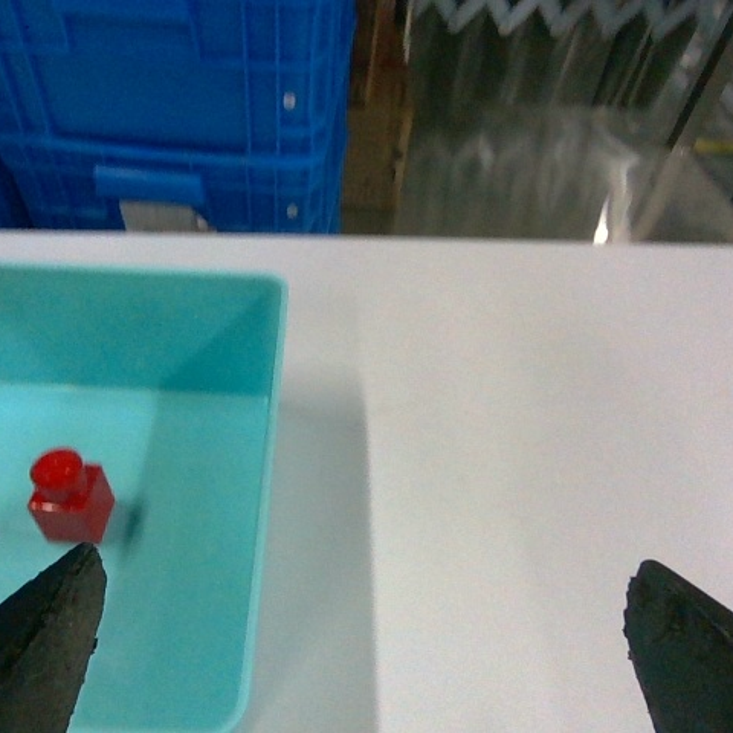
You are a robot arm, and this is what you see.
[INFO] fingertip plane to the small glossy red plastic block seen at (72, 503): 163 millimeters
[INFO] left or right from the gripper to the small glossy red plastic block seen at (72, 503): Left
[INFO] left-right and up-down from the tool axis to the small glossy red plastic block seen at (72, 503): 130 millimeters to the left; 142 millimeters down
